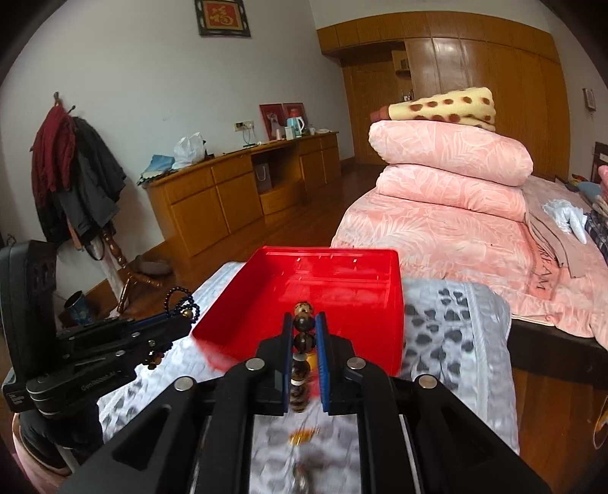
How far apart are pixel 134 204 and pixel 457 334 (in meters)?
2.029

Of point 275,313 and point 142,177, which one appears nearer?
point 275,313

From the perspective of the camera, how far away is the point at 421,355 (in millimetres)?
256

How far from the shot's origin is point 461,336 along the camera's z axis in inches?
10.27

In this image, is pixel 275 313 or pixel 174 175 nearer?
pixel 275 313

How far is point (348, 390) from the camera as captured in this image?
0.067 m

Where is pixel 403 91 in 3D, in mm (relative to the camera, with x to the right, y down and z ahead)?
(1453, -2449, 2545)

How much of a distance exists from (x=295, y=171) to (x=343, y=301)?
7.010ft

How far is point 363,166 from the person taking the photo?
11.649ft

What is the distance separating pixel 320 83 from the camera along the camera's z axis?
9.077 ft

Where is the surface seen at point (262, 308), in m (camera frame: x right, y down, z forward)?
(-0.072, 0.084, 0.388)

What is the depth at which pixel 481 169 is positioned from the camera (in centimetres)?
58.0

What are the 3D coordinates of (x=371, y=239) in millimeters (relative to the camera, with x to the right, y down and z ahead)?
(222, -64, 748)

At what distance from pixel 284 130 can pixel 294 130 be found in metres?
0.105

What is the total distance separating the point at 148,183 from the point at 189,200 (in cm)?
33.4

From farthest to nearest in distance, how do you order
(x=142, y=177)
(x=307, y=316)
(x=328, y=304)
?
(x=142, y=177), (x=328, y=304), (x=307, y=316)

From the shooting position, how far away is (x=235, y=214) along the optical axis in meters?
1.760

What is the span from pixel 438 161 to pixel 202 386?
877mm

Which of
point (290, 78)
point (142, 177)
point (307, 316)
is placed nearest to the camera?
point (307, 316)

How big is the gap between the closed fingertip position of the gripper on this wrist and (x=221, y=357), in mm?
174

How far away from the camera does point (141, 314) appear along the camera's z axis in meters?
1.185

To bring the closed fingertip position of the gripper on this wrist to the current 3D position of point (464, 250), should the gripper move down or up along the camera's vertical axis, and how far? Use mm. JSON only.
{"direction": "up", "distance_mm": 61}

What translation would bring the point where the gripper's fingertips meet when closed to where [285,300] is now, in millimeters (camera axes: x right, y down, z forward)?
(-32, 35, 266)

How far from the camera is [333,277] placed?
41.6 cm

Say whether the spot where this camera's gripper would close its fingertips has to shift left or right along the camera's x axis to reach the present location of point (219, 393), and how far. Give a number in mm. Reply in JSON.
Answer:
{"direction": "left", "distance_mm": 27}

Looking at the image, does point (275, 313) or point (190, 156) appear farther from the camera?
point (190, 156)

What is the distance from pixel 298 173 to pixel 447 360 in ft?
7.474
